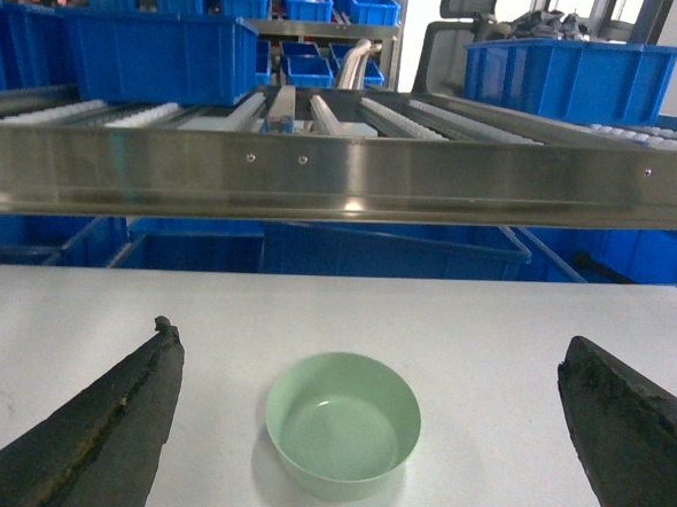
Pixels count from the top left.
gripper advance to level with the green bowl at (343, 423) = 0.188 meters.
